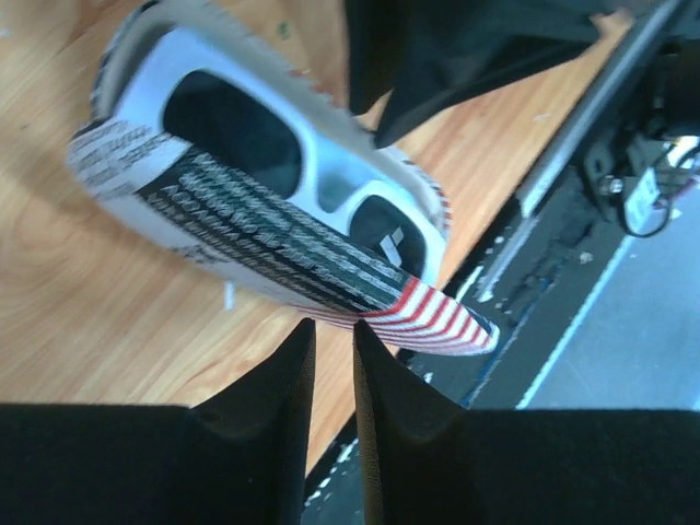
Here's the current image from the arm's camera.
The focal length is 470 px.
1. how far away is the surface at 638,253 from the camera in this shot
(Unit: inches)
15.4
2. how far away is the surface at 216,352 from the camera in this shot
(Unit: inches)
7.7
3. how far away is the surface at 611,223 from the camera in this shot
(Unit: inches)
13.9
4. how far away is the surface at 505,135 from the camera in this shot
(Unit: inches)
10.5
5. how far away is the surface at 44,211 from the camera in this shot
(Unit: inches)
5.8
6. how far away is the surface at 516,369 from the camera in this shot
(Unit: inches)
12.9
